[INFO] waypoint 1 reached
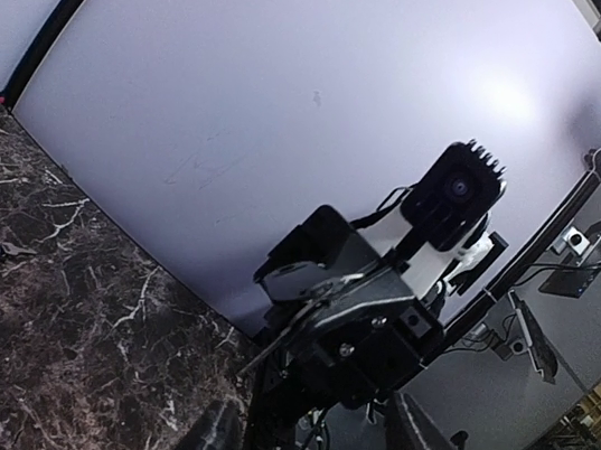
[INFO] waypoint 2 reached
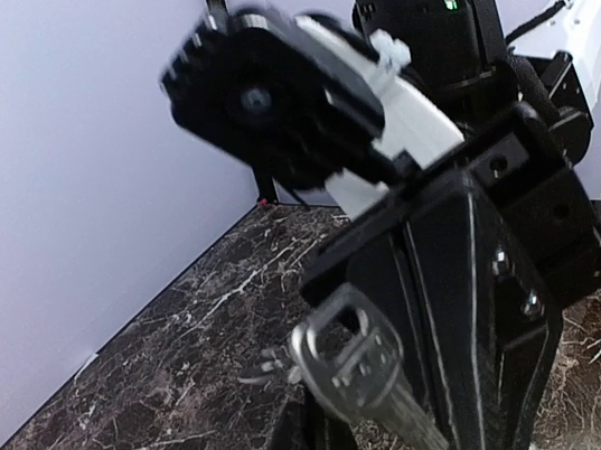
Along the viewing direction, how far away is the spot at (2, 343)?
43 centimeters.
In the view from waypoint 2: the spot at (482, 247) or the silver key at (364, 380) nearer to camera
The silver key at (364, 380).
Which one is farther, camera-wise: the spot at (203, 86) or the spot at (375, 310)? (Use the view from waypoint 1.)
The spot at (203, 86).
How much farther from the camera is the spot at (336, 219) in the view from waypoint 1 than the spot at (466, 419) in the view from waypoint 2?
14 centimeters.
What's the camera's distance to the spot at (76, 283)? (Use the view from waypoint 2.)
55 centimeters.
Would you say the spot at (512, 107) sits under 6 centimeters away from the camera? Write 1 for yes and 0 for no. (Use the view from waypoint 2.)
0
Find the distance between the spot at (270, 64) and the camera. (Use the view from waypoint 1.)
62 centimeters.
